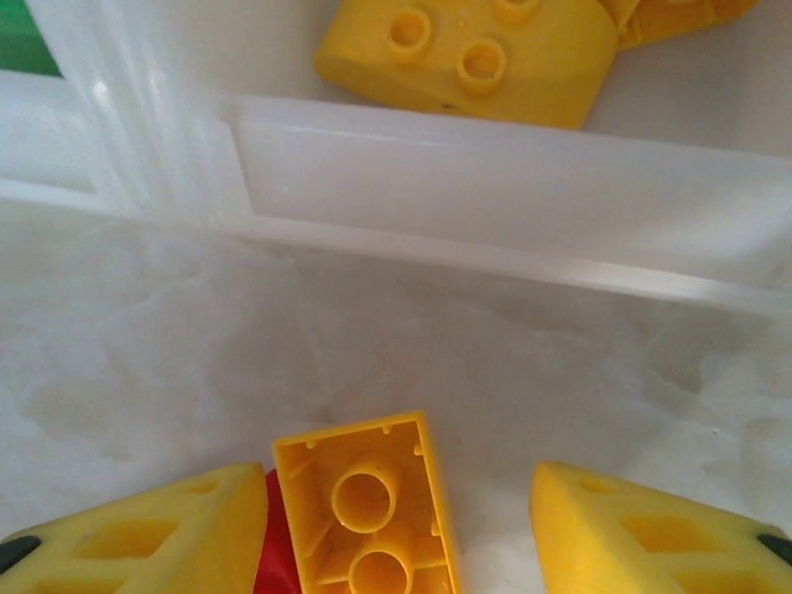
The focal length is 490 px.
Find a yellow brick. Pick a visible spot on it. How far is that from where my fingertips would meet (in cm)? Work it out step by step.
Where the fingertips would meet: pixel (399, 486), depth ≈ 9.3 cm
Yellow brick: pixel (361, 485), depth ≈ 10.3 cm
Forward = object depth − fingertip depth = 10.3 − 9.3 = 1.0 cm
Right of the fingertips ≈ -0.8 cm
Down from the fingertips ≈ 0.3 cm
Total distance = √(forward² + right² + down²) = √(1.0² + (-0.8)² + 0.3²) = 1.3 cm
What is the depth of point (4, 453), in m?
0.13
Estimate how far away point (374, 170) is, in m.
0.08
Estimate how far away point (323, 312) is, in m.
0.12
